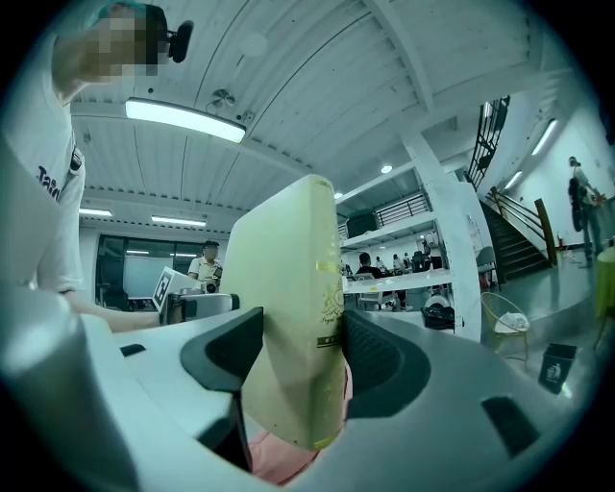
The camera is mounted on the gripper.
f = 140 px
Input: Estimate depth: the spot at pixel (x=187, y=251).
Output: Roughly 381.5cm from the viewpoint.
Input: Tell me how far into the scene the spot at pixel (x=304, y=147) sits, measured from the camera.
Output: Approximately 183.8cm.
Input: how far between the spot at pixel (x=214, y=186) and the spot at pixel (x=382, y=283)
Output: About 290.2cm, straight-line.
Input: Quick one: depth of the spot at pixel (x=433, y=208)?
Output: The camera is 75.4cm from the spot at pixel (x=433, y=208).
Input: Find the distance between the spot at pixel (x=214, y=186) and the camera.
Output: Somewhere near 229.7cm.
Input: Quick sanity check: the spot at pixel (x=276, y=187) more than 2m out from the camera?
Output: Yes.
